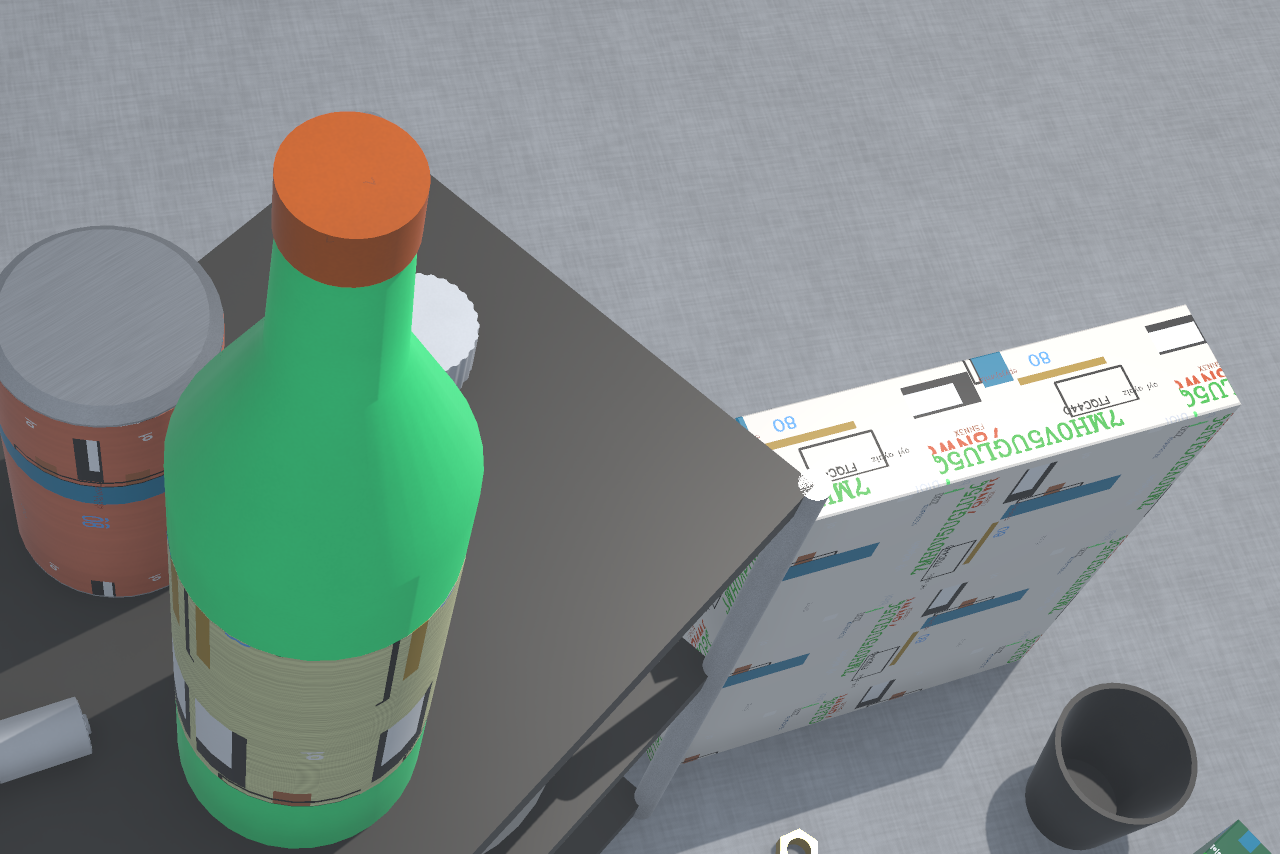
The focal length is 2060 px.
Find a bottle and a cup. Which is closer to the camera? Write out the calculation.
Bottle: at (319, 507), depth ≈ 45.9 cm
Cup: at (1110, 767), depth ≈ 107.7 cm
Comparison: 45.9 < 107.7
Closer to the camera: bottle
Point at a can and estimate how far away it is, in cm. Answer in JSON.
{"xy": [99, 397], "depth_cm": 56.3}
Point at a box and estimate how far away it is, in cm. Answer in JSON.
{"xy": [960, 515], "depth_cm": 86.6}
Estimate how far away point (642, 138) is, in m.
1.24
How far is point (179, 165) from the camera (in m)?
1.17
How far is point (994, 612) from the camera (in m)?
1.01
